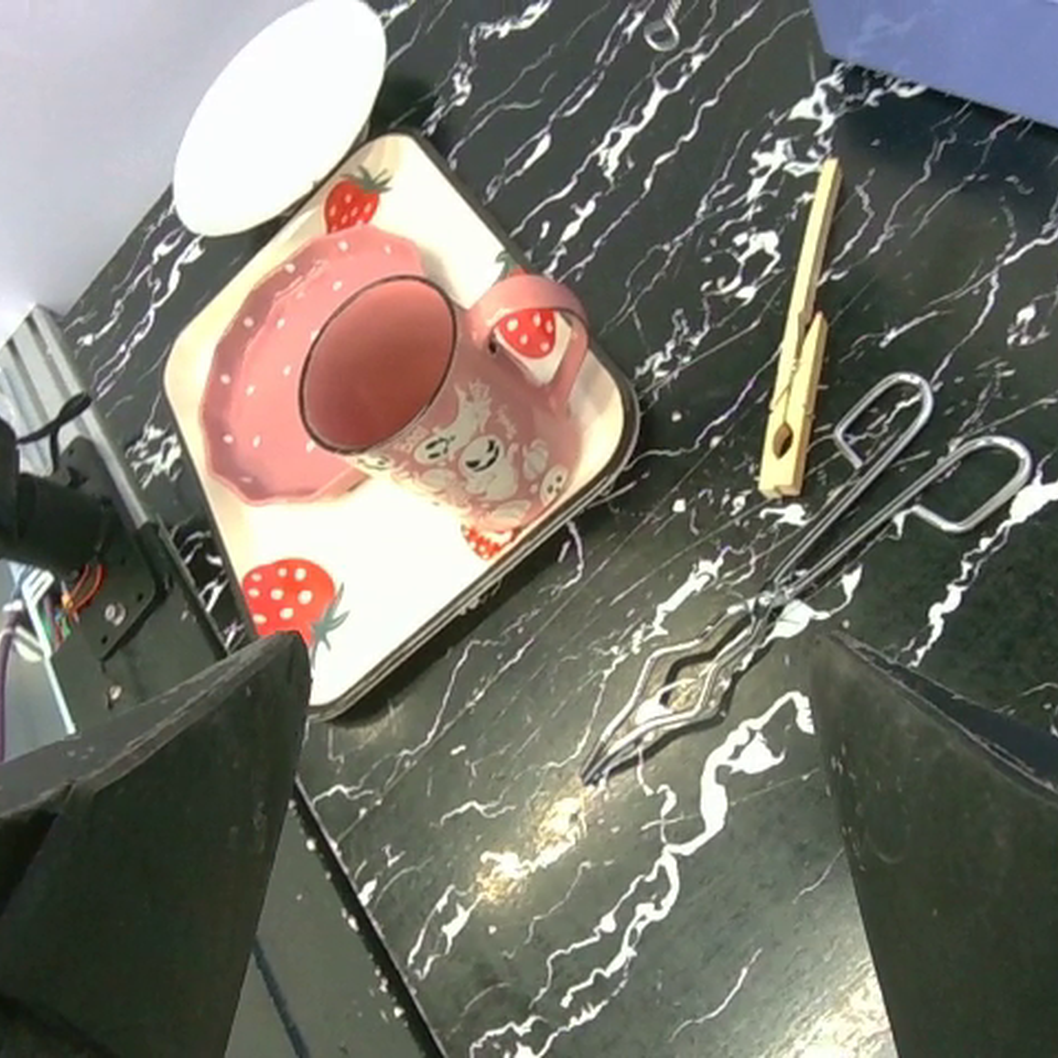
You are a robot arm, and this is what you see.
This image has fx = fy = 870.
To get the wooden clamp over to the cup, would it have to go right or left in the image? left
Right or left? Which way must the strawberry tray at (364, 571) be moved for it to appear horizontally centred in the photo? right
relative to the pink plate at (261, 450), is the cup left or right in the picture? right
Would getting the pink plate at (261, 450) to the cup involve moving it closer to the camera or farther from the camera? closer
Which way, up or down in the image, would the wooden clamp have to slide to end up at the strawberry tray at (364, 571)? down
